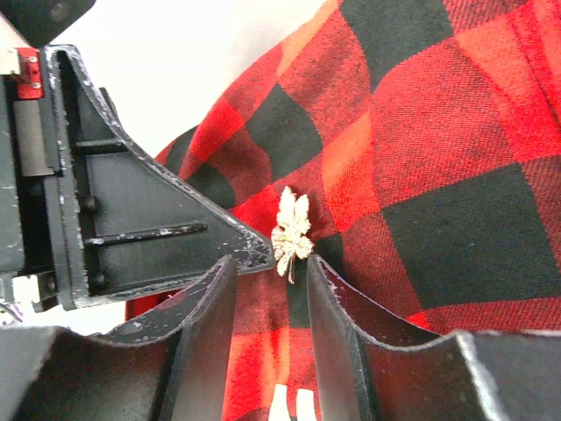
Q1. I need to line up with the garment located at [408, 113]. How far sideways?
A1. right by 4.0 centimeters

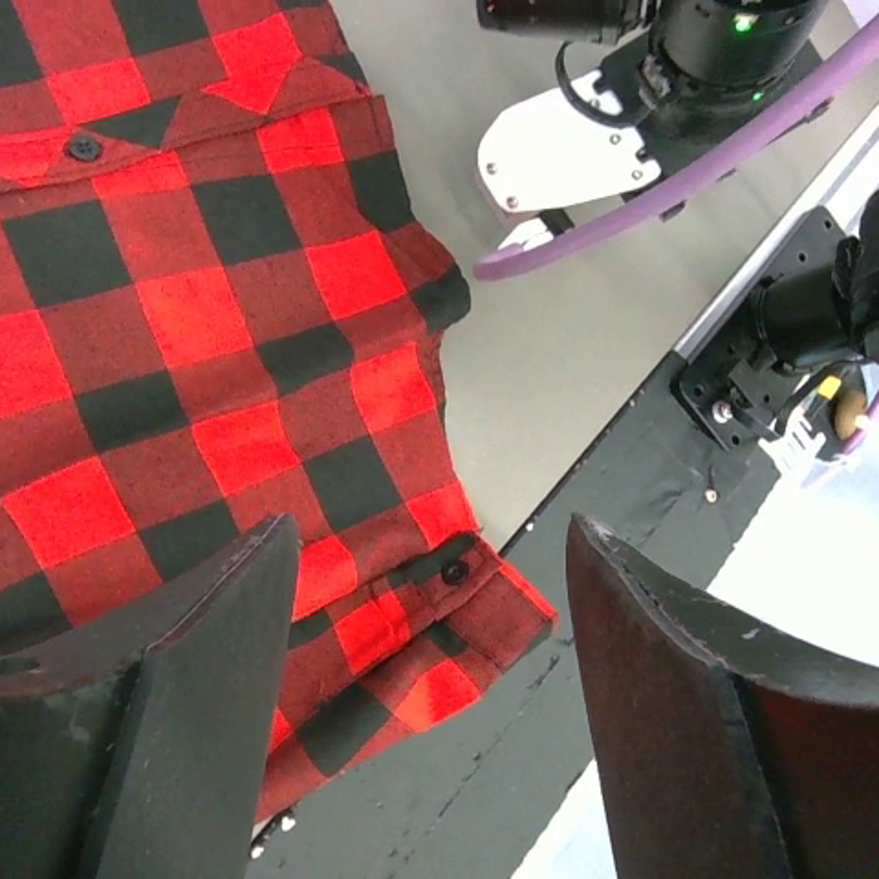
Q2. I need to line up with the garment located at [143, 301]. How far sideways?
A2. left by 12.7 centimeters

